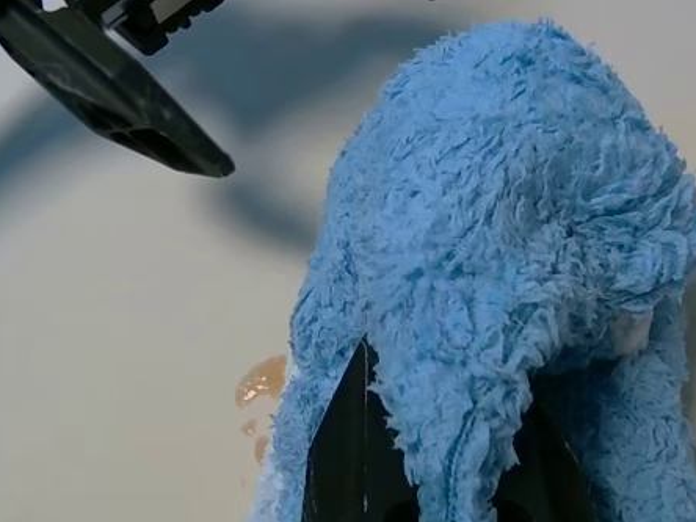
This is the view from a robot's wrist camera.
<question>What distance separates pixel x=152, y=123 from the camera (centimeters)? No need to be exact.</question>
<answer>Pixel x=152, y=123 sits about 14 cm away.</answer>
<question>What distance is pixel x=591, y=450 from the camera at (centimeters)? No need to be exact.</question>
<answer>It's 10 cm away.</answer>
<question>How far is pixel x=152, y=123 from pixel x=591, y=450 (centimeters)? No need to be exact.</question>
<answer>11 cm</answer>
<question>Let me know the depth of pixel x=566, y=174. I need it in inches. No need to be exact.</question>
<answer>Roughly 3 in.</answer>
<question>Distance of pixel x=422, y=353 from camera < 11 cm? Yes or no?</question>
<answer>yes</answer>
